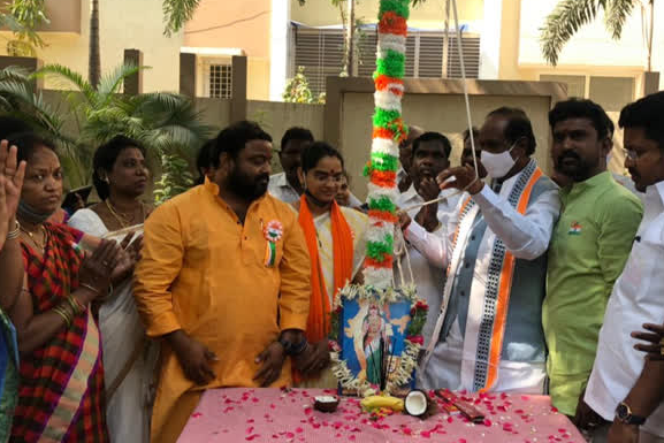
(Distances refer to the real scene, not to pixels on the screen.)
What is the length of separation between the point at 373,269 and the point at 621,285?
1.04m

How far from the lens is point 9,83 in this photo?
371 inches

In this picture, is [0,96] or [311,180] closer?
[311,180]

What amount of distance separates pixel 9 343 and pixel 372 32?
16656mm

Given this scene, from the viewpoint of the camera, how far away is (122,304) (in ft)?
12.4

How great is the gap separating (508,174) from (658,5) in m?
15.0

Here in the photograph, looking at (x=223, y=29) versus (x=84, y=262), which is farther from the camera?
(x=223, y=29)

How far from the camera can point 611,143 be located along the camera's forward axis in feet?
12.6

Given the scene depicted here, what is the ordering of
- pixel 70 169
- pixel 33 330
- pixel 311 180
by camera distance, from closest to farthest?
pixel 33 330 < pixel 311 180 < pixel 70 169

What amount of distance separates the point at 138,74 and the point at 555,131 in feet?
24.6

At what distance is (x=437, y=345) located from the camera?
12.1ft

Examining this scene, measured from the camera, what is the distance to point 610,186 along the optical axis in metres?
3.26

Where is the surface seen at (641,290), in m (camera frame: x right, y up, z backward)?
(1.08, -0.24, -2.67)

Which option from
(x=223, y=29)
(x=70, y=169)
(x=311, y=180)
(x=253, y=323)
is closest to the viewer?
(x=253, y=323)

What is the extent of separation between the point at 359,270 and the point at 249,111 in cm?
687

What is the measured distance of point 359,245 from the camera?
368 cm

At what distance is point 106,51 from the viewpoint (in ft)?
59.6

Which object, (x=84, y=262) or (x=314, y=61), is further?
(x=314, y=61)

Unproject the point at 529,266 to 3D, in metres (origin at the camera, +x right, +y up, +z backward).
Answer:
(0.90, -0.21, -3.52)

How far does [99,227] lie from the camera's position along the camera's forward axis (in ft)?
14.5

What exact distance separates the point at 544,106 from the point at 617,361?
22.2 feet

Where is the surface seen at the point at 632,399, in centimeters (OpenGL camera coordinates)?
(99, -59, -253)

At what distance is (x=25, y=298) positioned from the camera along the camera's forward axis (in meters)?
3.10
